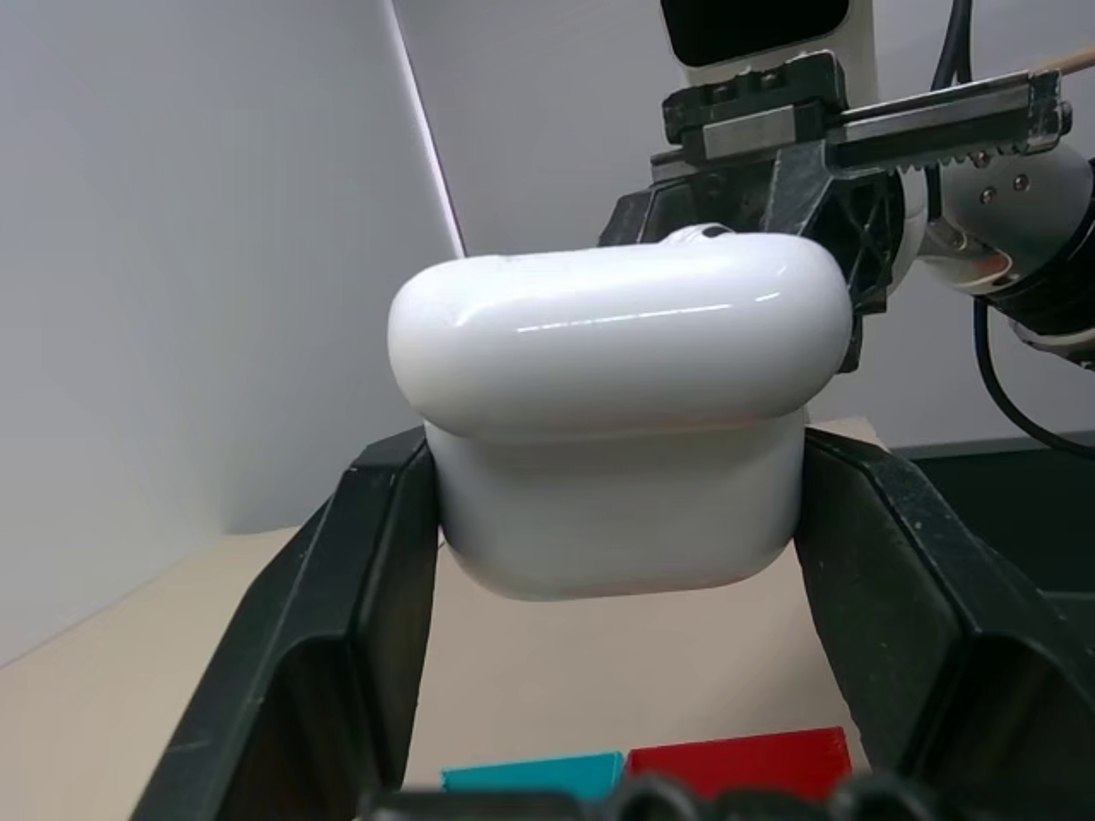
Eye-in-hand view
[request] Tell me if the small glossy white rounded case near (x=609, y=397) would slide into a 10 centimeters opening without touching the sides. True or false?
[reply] true
